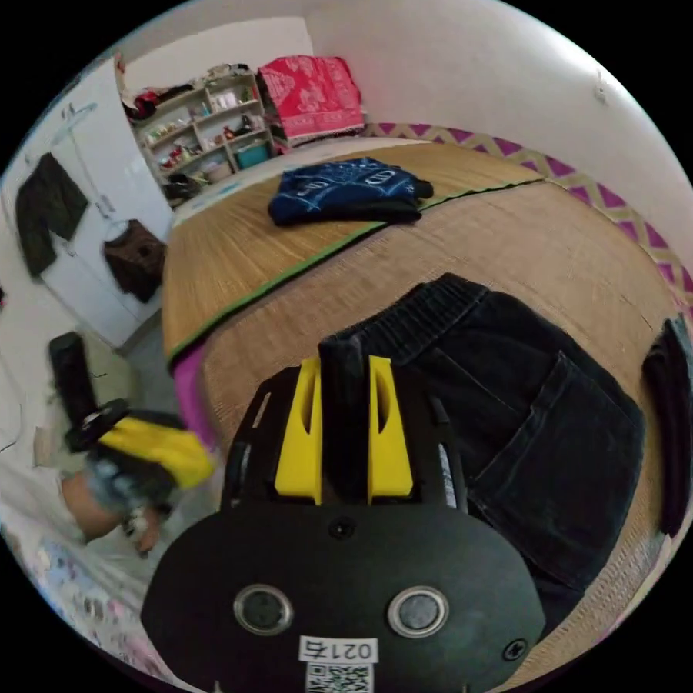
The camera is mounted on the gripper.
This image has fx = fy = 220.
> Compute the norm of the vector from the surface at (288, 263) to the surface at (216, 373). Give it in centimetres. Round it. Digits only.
26
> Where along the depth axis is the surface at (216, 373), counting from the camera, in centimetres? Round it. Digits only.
30
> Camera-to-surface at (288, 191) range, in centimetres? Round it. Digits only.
54
